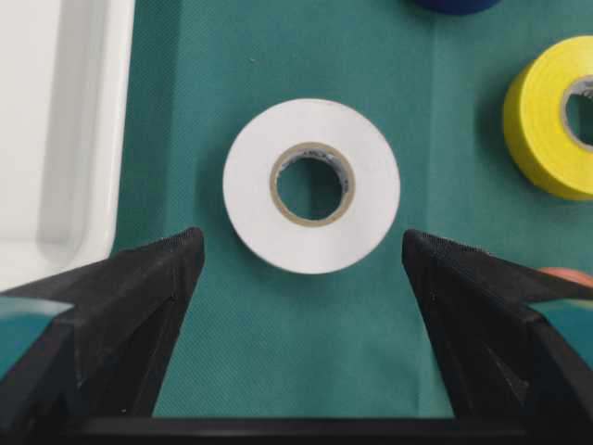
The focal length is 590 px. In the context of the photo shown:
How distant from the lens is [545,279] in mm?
114

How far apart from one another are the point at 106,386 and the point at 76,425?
3.6 centimetres

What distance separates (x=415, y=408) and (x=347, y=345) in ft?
0.14

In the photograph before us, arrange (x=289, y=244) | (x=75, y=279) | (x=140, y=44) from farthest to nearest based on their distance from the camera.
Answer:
1. (x=140, y=44)
2. (x=289, y=244)
3. (x=75, y=279)

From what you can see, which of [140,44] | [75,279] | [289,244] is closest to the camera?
[75,279]

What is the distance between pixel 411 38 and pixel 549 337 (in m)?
0.22

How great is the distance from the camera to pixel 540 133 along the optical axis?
0.27m

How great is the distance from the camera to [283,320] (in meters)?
0.26

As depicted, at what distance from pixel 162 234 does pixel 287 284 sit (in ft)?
0.20

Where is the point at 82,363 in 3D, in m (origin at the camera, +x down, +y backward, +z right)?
(0.023, -0.095, -0.033)

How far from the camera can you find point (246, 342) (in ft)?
0.85

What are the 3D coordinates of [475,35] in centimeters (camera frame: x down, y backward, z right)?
(-9.0, -28.8, 9.3)

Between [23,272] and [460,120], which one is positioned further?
[460,120]

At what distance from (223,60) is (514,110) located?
136 millimetres

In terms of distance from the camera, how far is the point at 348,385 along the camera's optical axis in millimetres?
262

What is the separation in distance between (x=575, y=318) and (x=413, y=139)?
0.633 feet

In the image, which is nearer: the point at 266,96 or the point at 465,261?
the point at 465,261

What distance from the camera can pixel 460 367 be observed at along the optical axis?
0.424ft

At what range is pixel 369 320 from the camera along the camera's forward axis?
0.27 meters

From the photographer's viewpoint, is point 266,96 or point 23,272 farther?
point 266,96

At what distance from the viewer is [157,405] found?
0.828 ft

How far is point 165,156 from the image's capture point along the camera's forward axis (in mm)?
265

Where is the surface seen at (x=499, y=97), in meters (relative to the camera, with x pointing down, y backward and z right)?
(-0.059, -0.286, 0.104)
